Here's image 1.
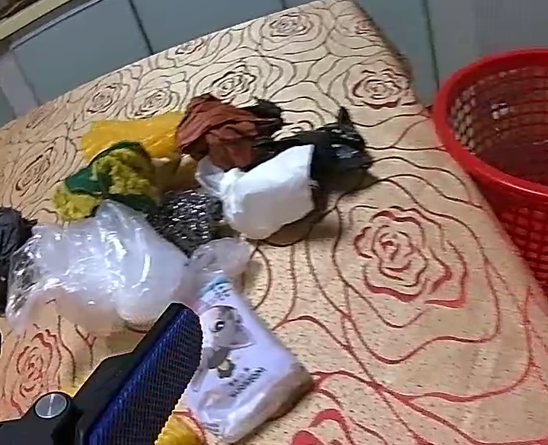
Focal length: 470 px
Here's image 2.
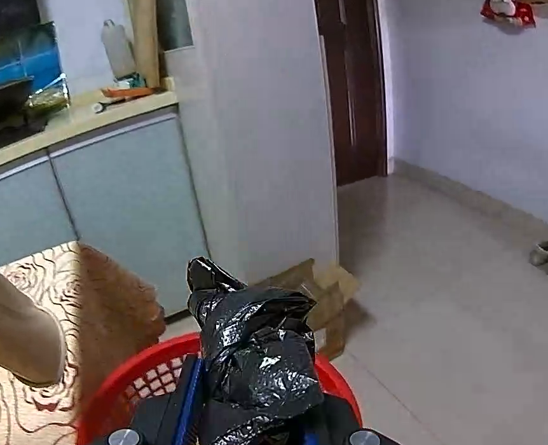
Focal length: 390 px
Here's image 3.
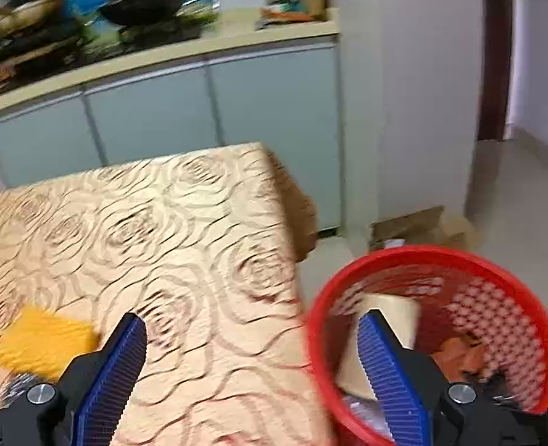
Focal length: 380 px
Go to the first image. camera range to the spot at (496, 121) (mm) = 394
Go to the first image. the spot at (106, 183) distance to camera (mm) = 251
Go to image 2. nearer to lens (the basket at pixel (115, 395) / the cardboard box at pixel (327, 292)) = basket
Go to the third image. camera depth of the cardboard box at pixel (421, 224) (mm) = 1078
